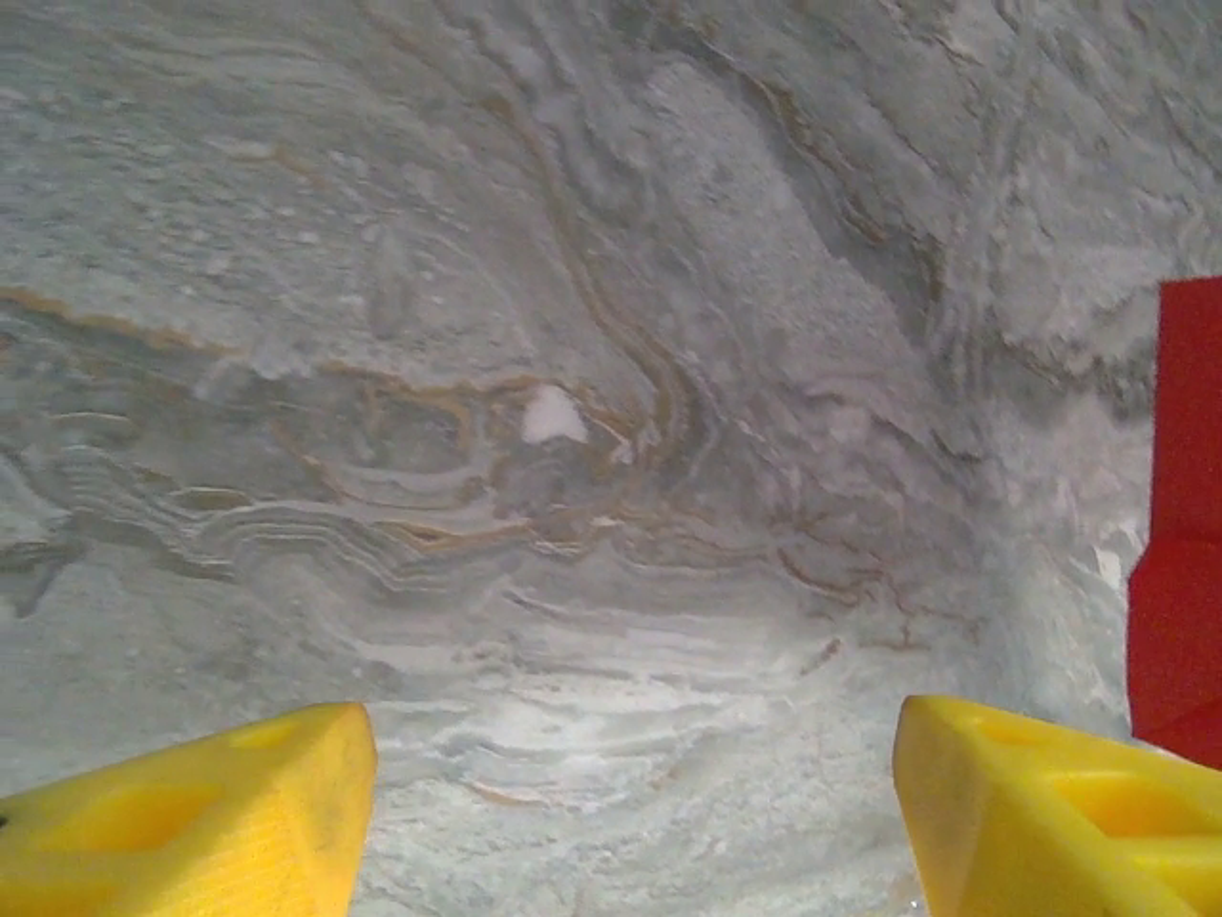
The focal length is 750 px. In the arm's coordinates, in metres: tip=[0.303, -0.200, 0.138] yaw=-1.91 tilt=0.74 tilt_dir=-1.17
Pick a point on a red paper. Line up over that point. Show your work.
Red paper: at (1175, 537)
Where the gripper would land: (365, 604)
Offset right in the picture ≈ 0.294 m
Offset up in the picture ≈ 0.007 m
Picture right, in the arm's axes = (cos(yaw), sin(yaw)) = (cos(-1.91), sin(-1.91)) = (-0.333, -0.943)
Picture up, in the arm's axes = (-sin(yaw), cos(yaw)) = (0.943, -0.333)
Move = offset right * picture right + offset up * picture up = 0.294 * (-0.333, -0.943) + 0.007 * (0.943, -0.333) = (-0.091, -0.280) m
Target = tip + move = (0.303, -0.200) + (-0.091, -0.280) = (0.212, -0.480) m
Length of the move = sqrt((-0.091)^2 + (-0.280)^2) = 0.294 m
Lined up before the move (within 0.02 m)? 0.294 >= 0.02, so no
